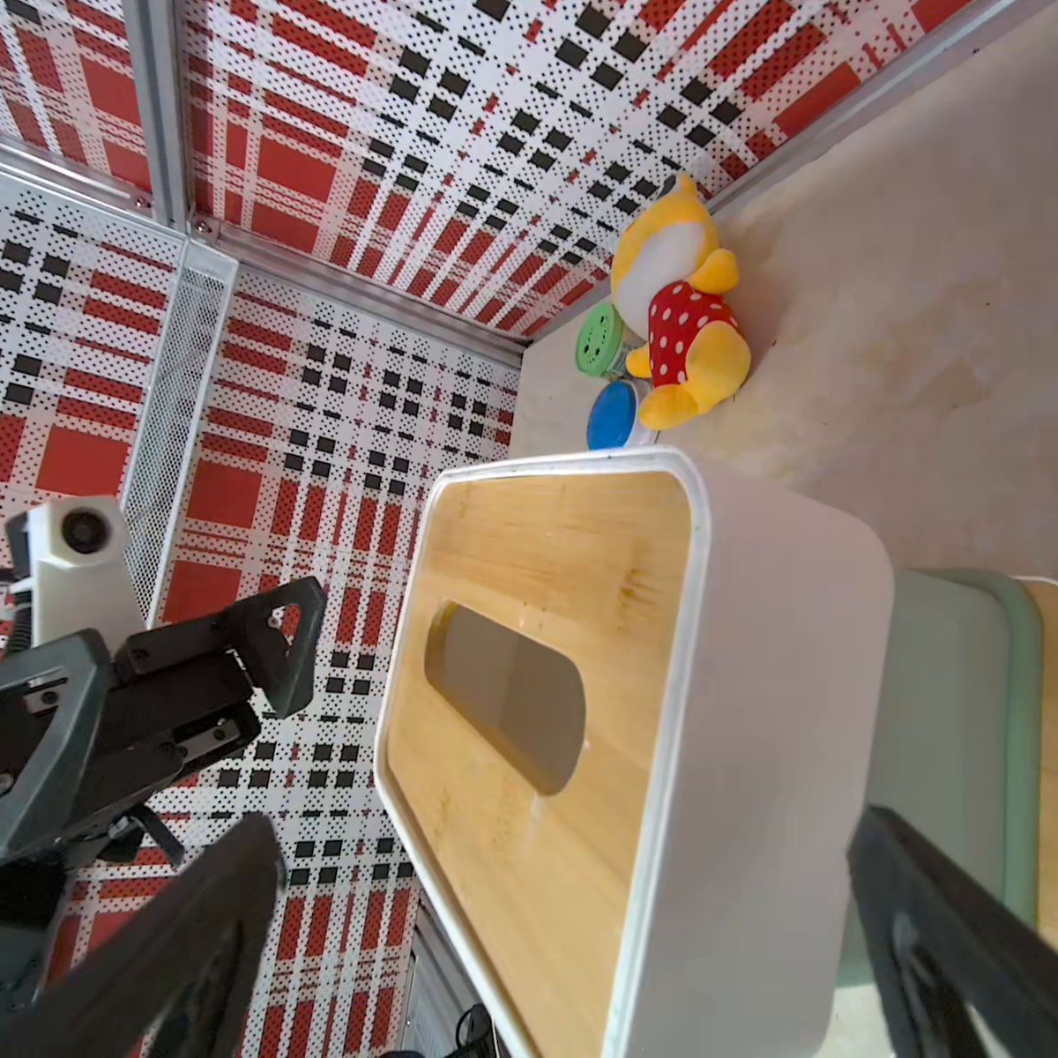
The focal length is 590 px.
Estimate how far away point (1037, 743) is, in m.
0.18
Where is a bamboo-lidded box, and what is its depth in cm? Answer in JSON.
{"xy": [625, 736], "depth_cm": 11.8}
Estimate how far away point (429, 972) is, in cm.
75.1
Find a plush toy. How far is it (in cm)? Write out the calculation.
Position in the image: (672, 270)
Edges: (657, 201), (703, 413)
Size in pixels = sqrt((703 - 657)^2 + (413 - 201)^2) = 217 px
Actual size ≈ 16.4 cm
Depth = focal length * actual size / size in pixels = 590 * 16.4 / 217 = 44.6 cm
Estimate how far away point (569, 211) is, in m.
0.64
